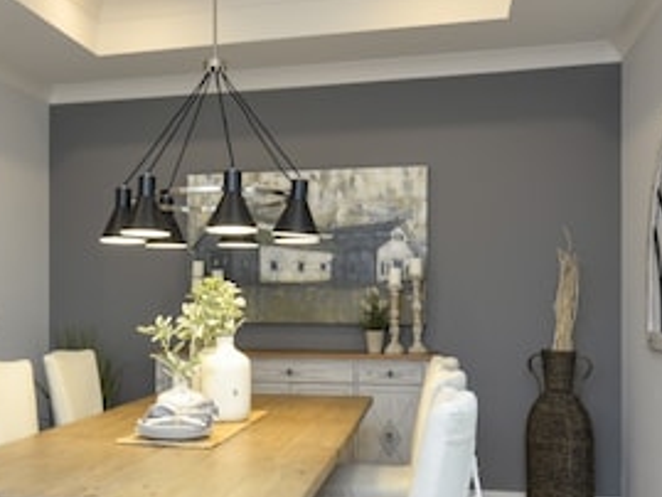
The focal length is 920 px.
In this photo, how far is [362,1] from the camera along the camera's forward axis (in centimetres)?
488

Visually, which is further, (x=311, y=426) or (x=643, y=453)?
(x=643, y=453)

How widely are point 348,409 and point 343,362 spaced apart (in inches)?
40.1

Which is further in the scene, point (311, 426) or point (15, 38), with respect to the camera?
point (15, 38)

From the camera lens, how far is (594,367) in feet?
17.0

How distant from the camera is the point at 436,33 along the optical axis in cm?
496

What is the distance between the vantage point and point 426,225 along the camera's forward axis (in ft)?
17.6

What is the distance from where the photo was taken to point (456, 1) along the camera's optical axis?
480 centimetres

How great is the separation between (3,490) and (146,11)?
356cm

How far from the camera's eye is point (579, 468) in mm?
4680

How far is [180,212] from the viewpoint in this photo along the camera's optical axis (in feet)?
18.4

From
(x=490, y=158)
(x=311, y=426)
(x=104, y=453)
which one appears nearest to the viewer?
(x=104, y=453)

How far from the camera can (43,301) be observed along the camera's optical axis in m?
5.59

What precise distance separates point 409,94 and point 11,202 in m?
2.39

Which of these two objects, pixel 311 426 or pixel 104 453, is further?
pixel 311 426

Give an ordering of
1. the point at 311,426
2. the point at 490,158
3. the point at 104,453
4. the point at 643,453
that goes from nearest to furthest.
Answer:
the point at 104,453 → the point at 311,426 → the point at 643,453 → the point at 490,158

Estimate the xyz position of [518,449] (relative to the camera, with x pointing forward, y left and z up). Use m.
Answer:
(5.21, -1.03, -1.13)

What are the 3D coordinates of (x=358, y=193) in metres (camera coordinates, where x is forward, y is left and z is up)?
(5.40, -0.14, 0.30)

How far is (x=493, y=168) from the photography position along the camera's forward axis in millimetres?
5384

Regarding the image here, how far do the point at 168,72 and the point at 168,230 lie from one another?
254 cm

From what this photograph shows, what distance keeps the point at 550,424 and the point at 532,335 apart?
654 millimetres

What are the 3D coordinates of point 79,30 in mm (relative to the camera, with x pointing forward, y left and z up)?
(4892, 1337, 1147)

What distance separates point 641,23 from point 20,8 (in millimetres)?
2908
